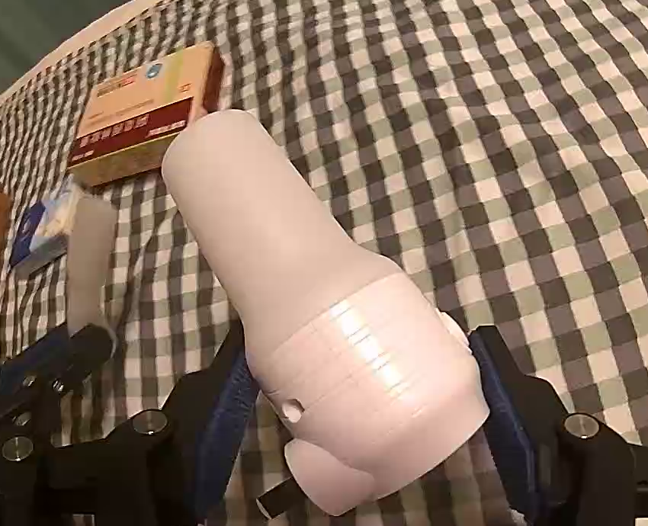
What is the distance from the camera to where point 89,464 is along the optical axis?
0.071 m

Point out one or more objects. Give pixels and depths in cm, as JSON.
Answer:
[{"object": "checked bed", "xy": [633, 126], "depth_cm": 15.5}]

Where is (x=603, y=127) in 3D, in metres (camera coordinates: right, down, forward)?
(0.114, -0.053, 0.161)

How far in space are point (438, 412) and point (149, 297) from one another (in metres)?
0.192

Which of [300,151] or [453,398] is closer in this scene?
[453,398]

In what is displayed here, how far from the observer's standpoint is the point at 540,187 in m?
0.165

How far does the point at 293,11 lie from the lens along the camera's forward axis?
0.277m

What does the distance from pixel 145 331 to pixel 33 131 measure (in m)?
0.309

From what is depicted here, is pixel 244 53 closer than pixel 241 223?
No

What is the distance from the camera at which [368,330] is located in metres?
0.088

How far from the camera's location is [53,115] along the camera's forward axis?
38.5 centimetres

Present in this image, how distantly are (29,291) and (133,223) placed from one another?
0.112 meters

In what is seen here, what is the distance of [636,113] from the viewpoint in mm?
155

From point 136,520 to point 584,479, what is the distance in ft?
0.219

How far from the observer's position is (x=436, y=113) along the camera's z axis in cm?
20.2

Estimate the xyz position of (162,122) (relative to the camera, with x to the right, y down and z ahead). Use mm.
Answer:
(-94, -78, 249)

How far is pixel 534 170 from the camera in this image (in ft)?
0.555

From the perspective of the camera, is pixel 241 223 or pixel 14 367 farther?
pixel 14 367
